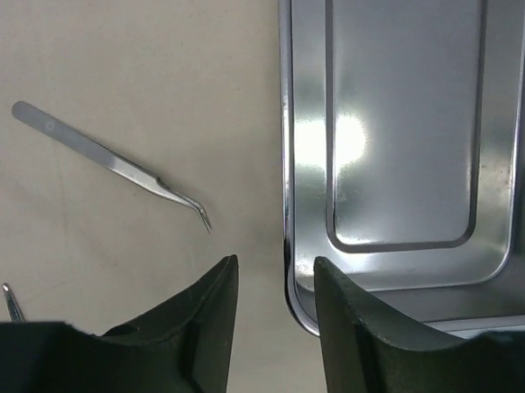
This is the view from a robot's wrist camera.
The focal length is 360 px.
Range to the tweezers at 30,114?
18.2 cm.
The tweezers at 30,114: left or right of the hand?
Left.
